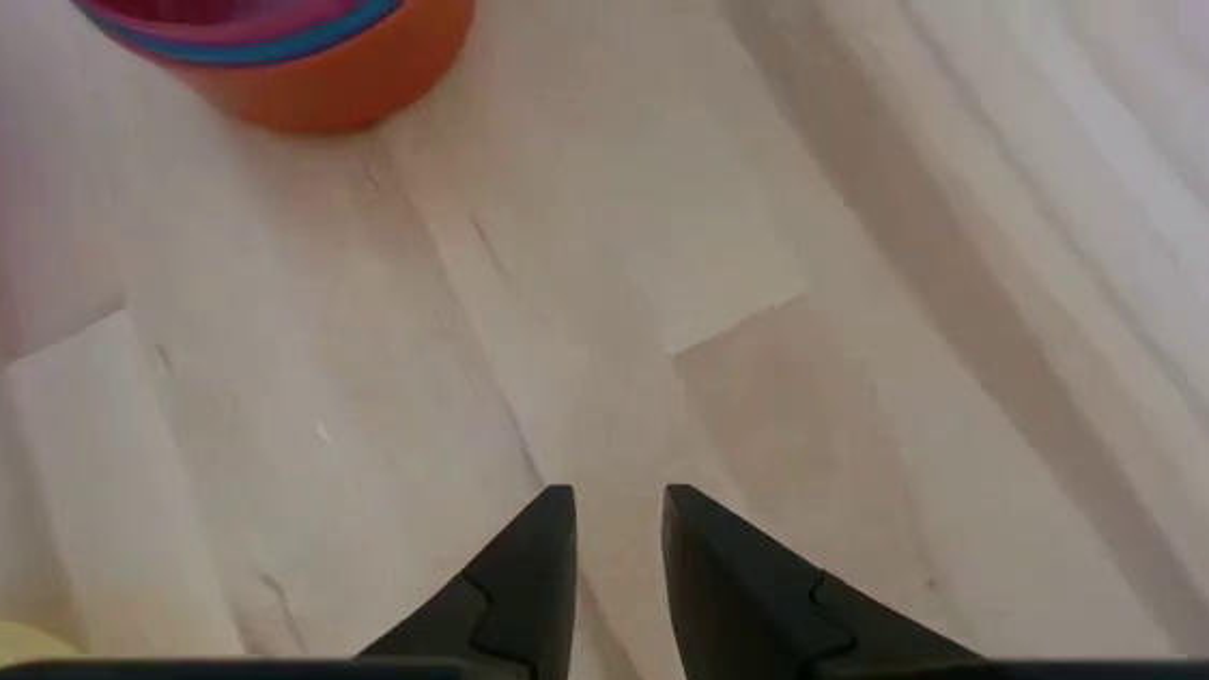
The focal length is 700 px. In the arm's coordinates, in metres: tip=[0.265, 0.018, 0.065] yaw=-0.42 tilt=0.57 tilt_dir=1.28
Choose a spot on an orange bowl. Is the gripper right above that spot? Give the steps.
Orange bowl: pixel (345, 87)
Spot straight below the gripper: (626, 520)
Offset right in the picture ≈ -0.075 m
Offset up in the picture ≈ 0.116 m
Picture right, in the arm's axes = (cos(yaw), sin(yaw)) = (cos(-0.42), sin(-0.42)) = (0.913, -0.408)
Picture up, in the arm's axes = (-sin(yaw), cos(yaw)) = (0.408, 0.913)
Move = offset right × picture right + offset up × picture up = -0.075 × (0.913, -0.408) + 0.116 × (0.408, 0.913) = (-0.021, 0.137) m
New position = tip + move = (0.265, 0.018) + (-0.021, 0.137) = (0.244, 0.155) m
Length of the move = √((-0.021)² + 0.137²) = 0.139 m
Lined up (within 0.02 m)? 0.139 ≥ 0.02, so no
